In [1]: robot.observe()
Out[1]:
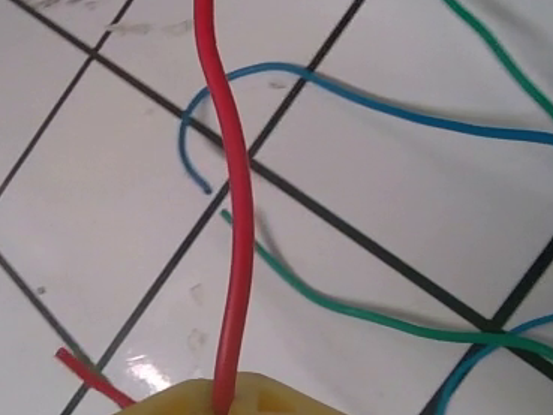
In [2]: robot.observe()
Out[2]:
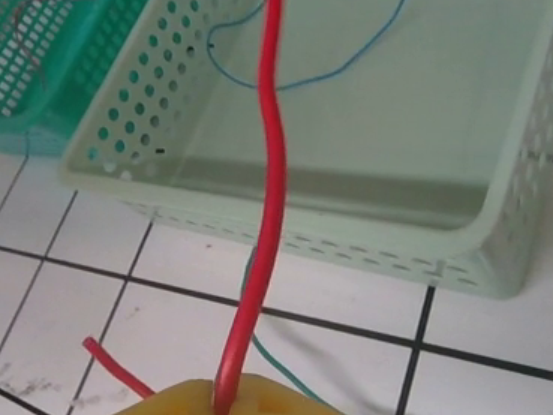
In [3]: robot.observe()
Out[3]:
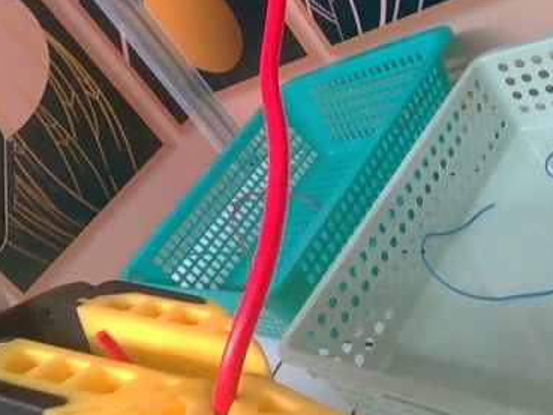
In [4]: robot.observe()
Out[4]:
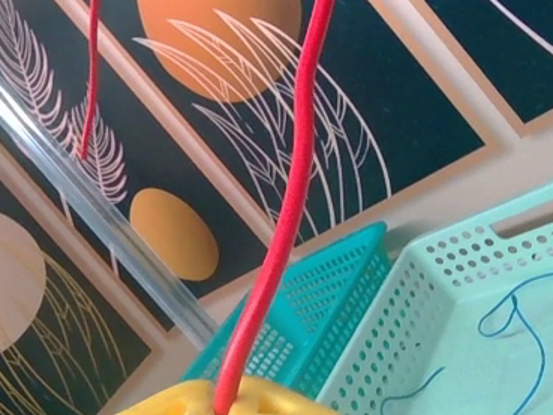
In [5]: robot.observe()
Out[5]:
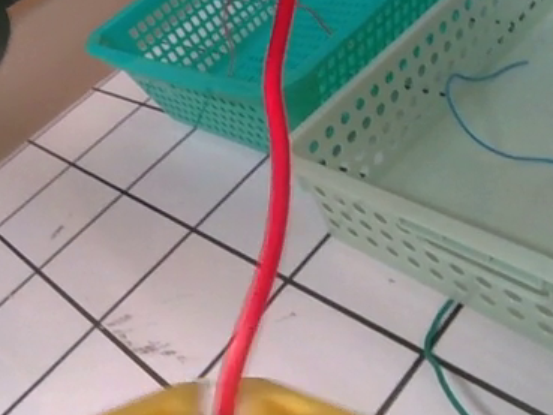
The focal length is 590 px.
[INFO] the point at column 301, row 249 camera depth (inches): 16
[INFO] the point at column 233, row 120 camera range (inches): 18
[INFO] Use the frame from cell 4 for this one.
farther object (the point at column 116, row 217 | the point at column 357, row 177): point at column 116, row 217
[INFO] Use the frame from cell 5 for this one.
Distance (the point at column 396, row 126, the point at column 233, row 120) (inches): 5
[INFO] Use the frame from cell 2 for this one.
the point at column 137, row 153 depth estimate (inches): 15
